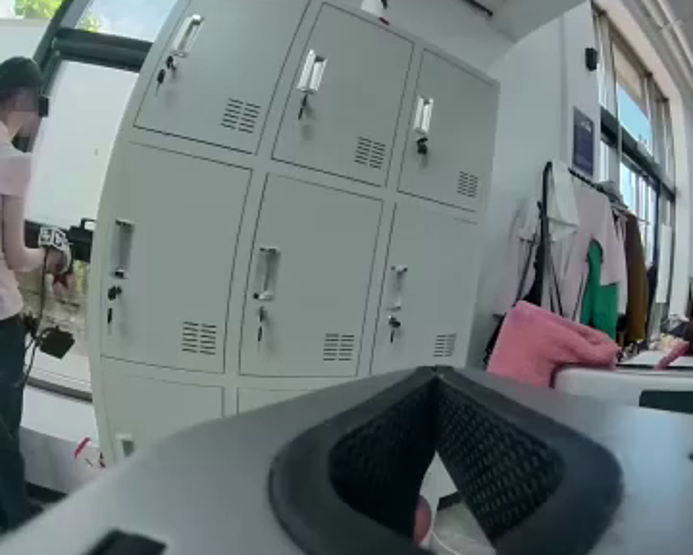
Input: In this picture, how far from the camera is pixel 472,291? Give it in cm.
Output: 76.6 centimeters
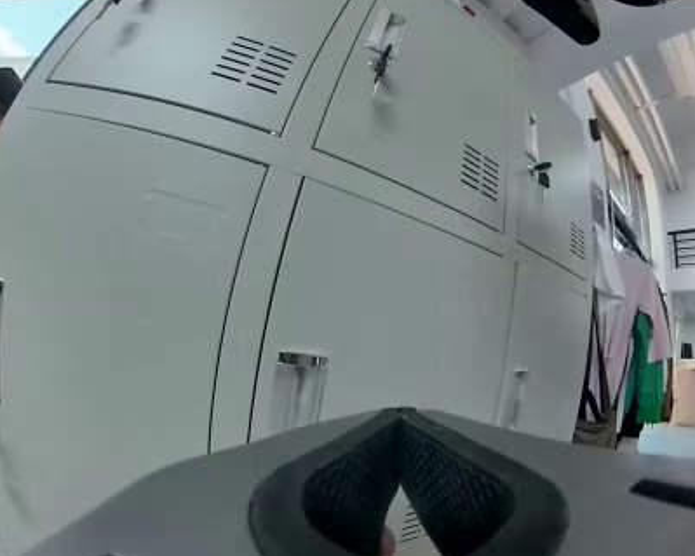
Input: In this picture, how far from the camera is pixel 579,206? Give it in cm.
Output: 40.7 centimeters
